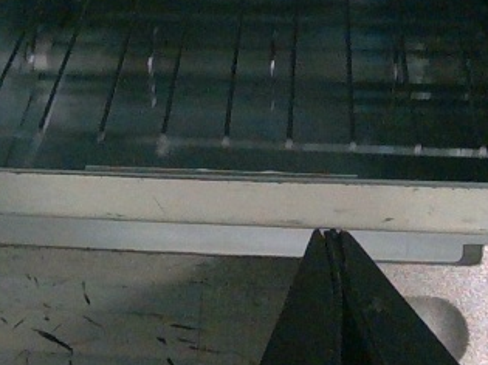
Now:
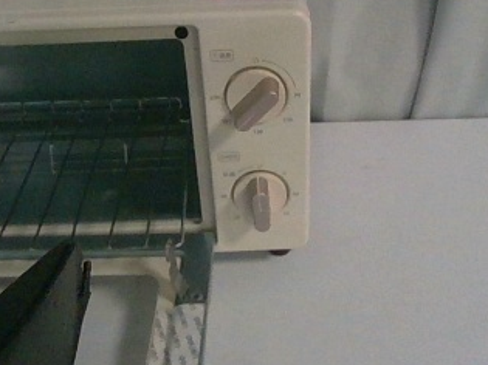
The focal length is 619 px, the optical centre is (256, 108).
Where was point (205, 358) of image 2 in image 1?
out of view
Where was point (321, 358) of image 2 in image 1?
out of view
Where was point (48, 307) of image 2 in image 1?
on the gripper
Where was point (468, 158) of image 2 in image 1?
out of view
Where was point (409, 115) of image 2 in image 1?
out of view
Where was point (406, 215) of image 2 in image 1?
out of view
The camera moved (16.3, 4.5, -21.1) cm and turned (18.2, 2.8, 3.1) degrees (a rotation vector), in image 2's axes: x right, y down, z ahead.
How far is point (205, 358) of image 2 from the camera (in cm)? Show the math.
In image 1: out of view, so can't triangulate
Depth ≈ 39.0 cm
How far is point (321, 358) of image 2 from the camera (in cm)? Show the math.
In image 1: out of view, so can't triangulate
Depth ≈ 38.8 cm
